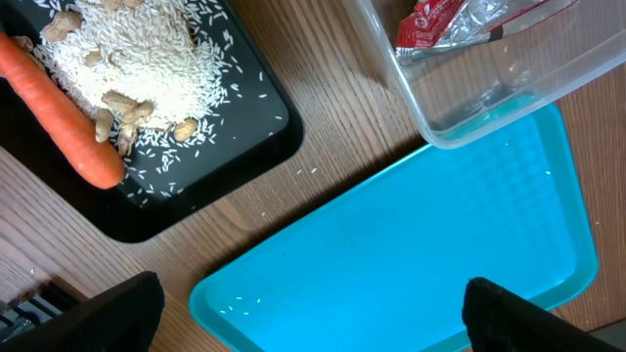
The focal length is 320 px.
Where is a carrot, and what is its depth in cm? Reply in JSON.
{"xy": [94, 159], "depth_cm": 24.0}
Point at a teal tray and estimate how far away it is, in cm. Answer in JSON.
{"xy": [348, 285], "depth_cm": 36.5}
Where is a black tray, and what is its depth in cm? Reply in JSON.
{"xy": [236, 159], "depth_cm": 28.2}
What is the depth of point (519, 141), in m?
0.30
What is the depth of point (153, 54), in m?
0.23
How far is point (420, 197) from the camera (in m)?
0.32
